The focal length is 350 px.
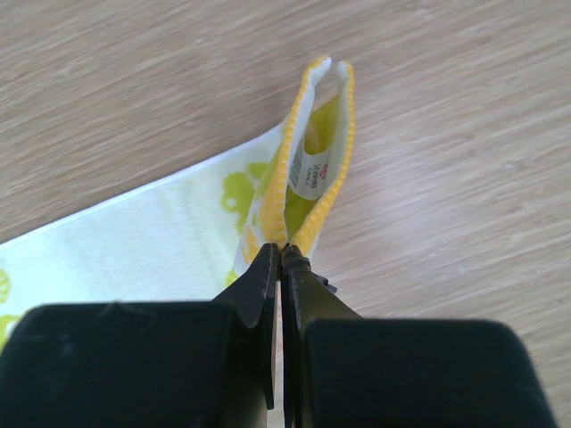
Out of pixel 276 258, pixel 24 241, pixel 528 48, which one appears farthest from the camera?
pixel 24 241

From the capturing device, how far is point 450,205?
0.863 feet

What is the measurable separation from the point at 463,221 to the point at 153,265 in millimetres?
244

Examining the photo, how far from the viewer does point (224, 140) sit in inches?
10.16

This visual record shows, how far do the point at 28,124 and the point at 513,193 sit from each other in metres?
0.368

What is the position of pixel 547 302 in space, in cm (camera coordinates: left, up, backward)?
(-20.8, -7.1, -27.6)

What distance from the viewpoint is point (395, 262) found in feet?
0.894

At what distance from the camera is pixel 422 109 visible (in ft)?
0.820

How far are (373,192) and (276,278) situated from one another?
0.565 ft

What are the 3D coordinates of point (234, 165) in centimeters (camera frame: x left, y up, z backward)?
(3.9, 3.6, -26.1)

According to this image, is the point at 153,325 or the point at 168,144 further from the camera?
the point at 168,144

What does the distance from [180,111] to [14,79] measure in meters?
0.124

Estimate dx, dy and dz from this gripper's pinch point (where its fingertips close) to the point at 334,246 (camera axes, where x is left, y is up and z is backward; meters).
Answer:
(-0.039, -0.008, -0.122)

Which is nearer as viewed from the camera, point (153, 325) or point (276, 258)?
point (153, 325)

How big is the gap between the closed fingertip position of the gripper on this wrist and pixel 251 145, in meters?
0.130

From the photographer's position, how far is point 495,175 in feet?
0.846

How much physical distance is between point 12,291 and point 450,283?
1.168ft

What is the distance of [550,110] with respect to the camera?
248mm

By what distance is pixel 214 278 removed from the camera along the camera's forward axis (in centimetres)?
27.9

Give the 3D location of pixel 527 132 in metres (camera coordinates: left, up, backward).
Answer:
(-0.175, 0.059, -0.251)

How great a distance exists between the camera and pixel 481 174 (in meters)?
0.258

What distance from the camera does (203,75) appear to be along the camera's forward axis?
25.0cm

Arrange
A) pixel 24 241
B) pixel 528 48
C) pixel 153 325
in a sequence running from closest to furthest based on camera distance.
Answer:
1. pixel 153 325
2. pixel 528 48
3. pixel 24 241

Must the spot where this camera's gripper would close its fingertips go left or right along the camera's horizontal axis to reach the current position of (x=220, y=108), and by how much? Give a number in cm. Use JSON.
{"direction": "left", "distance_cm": 4.5}

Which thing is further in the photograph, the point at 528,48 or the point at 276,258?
the point at 528,48

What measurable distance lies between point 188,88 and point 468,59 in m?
0.200

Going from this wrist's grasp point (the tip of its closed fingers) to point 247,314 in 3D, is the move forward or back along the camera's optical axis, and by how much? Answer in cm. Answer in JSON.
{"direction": "back", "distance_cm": 7.2}
